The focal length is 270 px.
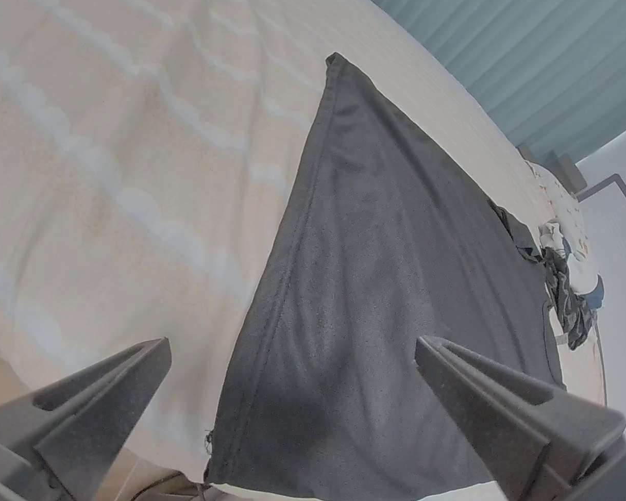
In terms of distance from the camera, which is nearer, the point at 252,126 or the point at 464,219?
the point at 252,126

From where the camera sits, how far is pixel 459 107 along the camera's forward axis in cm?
67.6

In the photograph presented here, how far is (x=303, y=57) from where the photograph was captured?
26.9 centimetres

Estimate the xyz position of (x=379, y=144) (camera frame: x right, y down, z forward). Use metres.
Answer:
(0.073, -0.111, 0.268)

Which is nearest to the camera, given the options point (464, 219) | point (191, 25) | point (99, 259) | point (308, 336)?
point (99, 259)

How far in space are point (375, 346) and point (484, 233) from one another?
294 millimetres

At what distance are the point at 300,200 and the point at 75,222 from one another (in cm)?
13.4

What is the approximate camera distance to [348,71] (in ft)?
0.970

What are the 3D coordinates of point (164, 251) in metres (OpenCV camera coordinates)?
(-0.074, 0.002, 0.122)

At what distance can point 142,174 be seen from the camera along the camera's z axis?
12.5 centimetres

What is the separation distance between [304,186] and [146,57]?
15.9cm

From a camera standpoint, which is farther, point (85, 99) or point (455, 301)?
point (455, 301)

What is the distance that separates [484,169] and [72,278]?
677 millimetres

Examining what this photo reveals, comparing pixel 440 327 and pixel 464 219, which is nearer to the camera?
pixel 440 327

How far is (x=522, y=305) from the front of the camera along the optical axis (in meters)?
0.356

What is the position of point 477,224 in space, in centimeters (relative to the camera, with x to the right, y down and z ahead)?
(23.8, -3.2, 35.3)

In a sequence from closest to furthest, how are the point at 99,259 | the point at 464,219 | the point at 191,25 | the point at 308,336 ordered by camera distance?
1. the point at 99,259
2. the point at 308,336
3. the point at 191,25
4. the point at 464,219

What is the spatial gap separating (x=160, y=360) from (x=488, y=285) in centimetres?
34.7

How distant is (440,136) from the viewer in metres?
0.424

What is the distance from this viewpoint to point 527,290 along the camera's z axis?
393 millimetres

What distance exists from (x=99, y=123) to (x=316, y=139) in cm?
16.2

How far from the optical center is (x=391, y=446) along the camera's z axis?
150mm

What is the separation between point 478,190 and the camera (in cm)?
40.2
